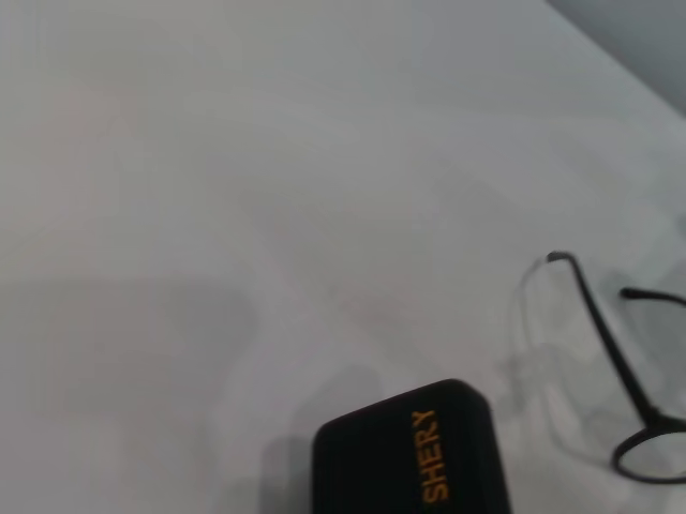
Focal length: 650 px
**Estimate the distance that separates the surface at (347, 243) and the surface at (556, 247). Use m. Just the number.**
0.164

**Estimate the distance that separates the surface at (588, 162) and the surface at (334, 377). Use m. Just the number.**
0.341

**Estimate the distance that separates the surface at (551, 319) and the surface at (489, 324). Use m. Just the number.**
0.050

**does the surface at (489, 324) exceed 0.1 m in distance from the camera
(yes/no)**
Yes.

